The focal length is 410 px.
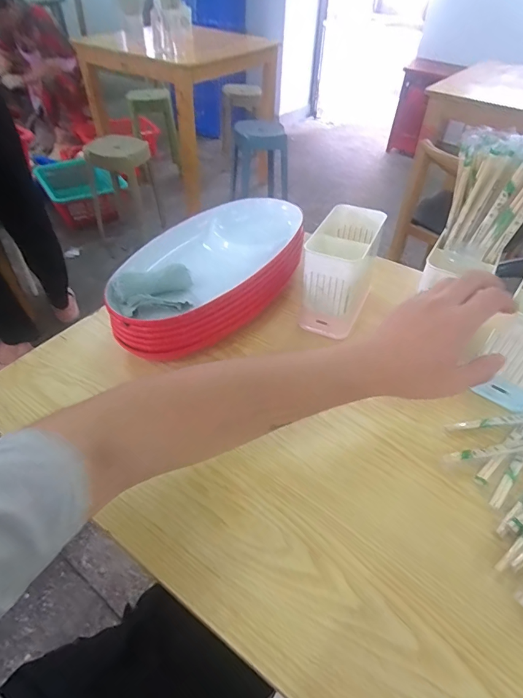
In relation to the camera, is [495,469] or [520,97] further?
[520,97]

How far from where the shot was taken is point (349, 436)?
464mm

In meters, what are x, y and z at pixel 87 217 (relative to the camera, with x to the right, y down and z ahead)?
(-0.947, -0.717, 2.233)

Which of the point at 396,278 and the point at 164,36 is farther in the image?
the point at 164,36

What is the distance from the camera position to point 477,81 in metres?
1.849

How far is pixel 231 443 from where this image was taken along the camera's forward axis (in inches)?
13.90

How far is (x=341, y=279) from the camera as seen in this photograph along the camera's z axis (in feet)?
1.679

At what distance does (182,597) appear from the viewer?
349 mm

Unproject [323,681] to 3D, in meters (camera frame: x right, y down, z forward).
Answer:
(0.046, 0.245, 0.303)

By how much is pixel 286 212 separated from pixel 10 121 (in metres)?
1.043

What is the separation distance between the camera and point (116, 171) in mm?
2011

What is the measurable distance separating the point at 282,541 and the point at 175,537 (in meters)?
0.098

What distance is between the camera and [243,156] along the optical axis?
7.505ft

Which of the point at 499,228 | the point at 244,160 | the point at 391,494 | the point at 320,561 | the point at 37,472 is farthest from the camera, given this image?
the point at 244,160

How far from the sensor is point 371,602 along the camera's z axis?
34.3 cm

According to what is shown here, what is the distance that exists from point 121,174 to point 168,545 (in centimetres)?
211.1

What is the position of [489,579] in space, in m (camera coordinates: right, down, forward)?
(0.198, 0.200, 0.356)

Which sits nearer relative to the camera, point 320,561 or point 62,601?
point 320,561

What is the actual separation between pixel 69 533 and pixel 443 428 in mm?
388

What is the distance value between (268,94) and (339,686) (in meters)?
2.698

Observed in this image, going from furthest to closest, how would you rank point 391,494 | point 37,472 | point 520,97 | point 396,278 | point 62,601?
point 520,97 → point 62,601 → point 396,278 → point 391,494 → point 37,472

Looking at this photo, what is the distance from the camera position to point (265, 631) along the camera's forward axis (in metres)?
0.328

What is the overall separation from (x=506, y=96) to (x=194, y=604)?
2317mm
